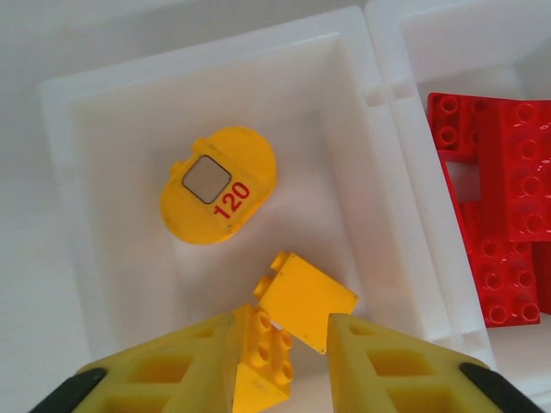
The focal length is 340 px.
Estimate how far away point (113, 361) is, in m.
0.066
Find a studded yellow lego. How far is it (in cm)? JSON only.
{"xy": [263, 353], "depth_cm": 14.4}
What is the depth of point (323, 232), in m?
0.193
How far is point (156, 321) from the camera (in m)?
0.154
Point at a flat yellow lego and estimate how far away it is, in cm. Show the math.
Pixel: (306, 300)
Edge pixels: (285, 330), (322, 273)
Apparent size = sqrt((322 - 285)**2 + (330 - 273)**2) = 68 px
True size ~ 3.2 cm
Distance from the camera = focal length * true size / apparent size = 340 * 3.2 / 68 = 16.0 cm
